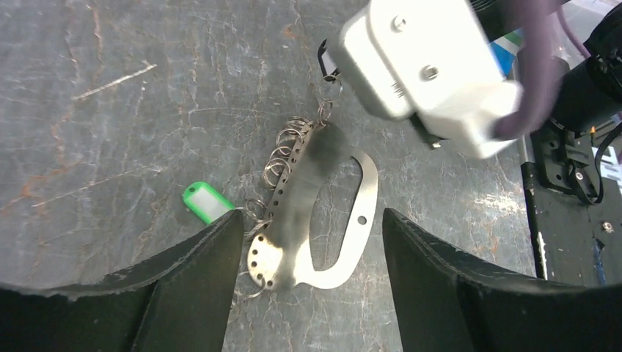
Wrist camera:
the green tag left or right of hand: left
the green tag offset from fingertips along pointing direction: 5 cm
